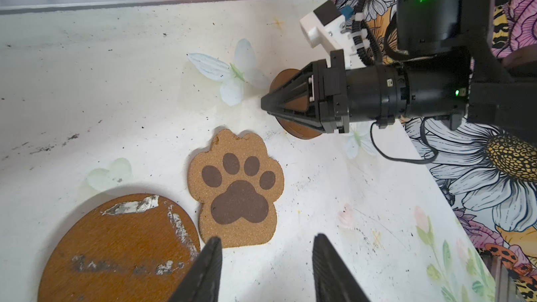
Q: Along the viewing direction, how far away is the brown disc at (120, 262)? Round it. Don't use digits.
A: Eighteen centimetres
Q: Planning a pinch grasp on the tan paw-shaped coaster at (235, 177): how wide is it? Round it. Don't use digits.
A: Eleven centimetres
